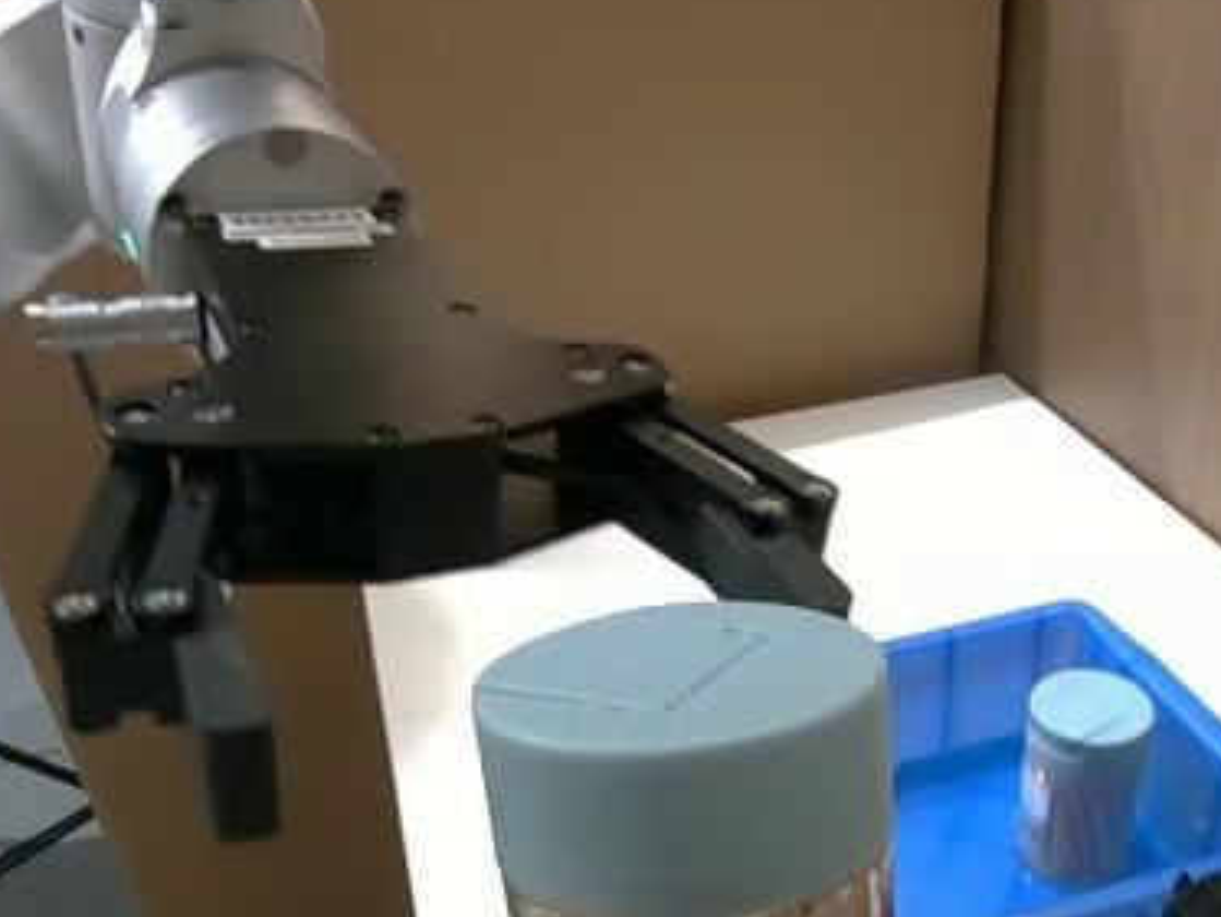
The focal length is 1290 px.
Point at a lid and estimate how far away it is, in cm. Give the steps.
Position in the image: (685, 771)
Edge pixels: (484, 775), (890, 755)
Apparent size = √((890 − 484)² + (775 − 755)²) = 406 px
Physical size ≈ 4.4 cm
Depth = focal length × physical size ÷ apparent size = 1290 × 4.4 ÷ 406 = 14.0 cm
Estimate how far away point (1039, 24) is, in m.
0.85
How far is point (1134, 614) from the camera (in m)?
0.73
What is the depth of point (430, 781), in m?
0.64
